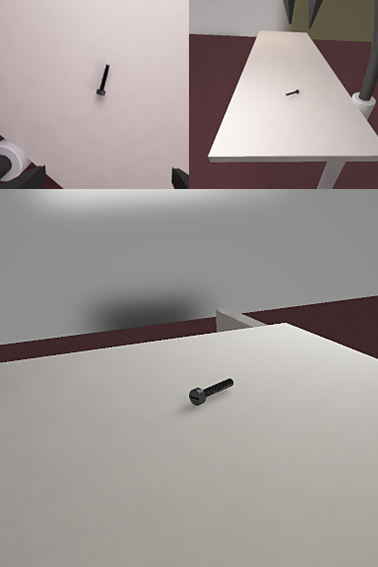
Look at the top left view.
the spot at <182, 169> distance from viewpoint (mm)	386
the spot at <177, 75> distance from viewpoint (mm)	356
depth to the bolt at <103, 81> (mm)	371
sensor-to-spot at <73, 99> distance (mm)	402
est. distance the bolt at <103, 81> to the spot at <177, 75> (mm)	150
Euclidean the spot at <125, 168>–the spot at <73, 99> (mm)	194
